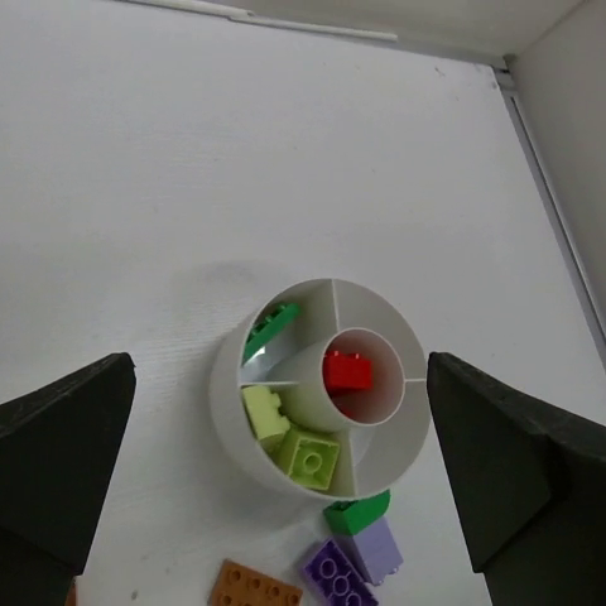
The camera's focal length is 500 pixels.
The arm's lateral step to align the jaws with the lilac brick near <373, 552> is 2.5 in to the right.
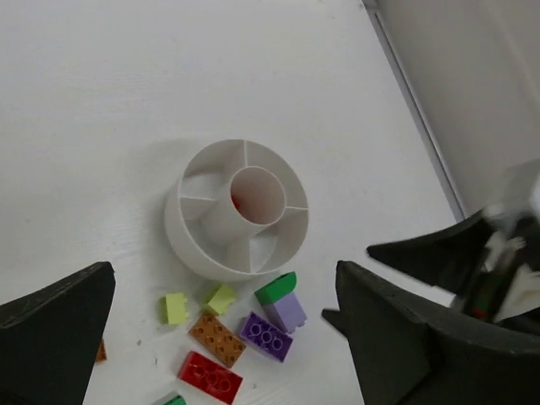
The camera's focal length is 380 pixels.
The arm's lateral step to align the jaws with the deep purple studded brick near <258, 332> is 1.2 in to the right.
